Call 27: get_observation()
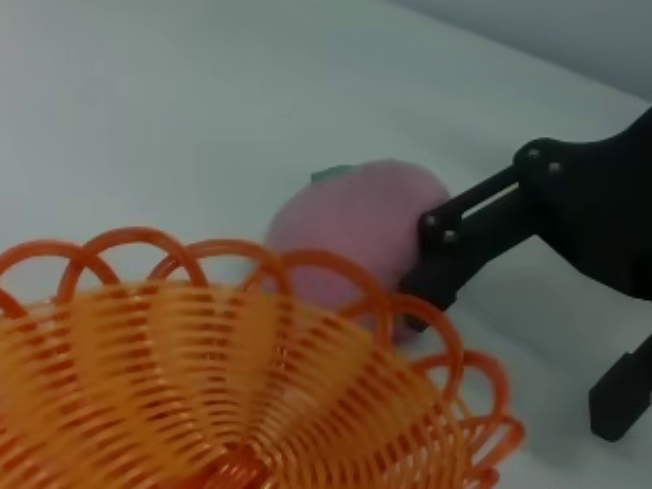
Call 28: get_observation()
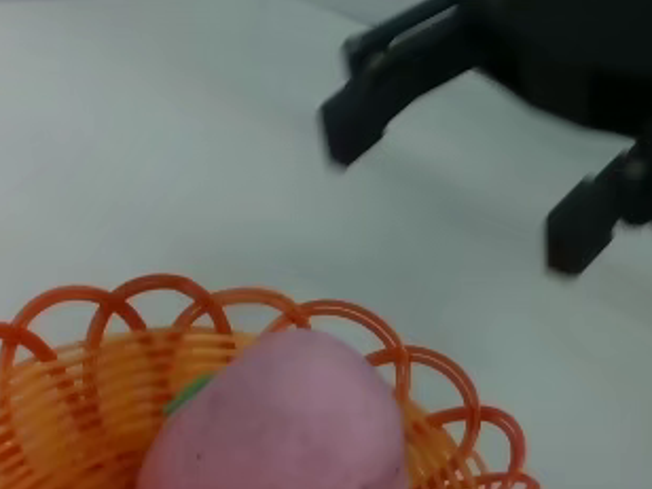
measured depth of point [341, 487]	28.1 cm
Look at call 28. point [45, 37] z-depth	64.9 cm
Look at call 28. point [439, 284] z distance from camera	52.5 cm
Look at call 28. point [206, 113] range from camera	62.1 cm
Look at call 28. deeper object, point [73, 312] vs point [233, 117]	point [233, 117]
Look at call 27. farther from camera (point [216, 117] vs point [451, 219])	point [216, 117]
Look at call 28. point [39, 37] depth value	64.5 cm
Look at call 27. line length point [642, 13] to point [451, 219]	45.7 cm
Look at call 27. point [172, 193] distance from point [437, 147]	18.0 cm
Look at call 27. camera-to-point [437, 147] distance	62.4 cm
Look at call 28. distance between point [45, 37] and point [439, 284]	25.5 cm
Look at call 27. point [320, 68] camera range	68.6 cm
